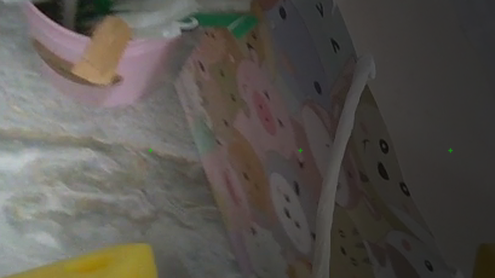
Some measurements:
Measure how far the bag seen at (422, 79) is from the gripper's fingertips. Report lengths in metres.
Around 0.22 m.
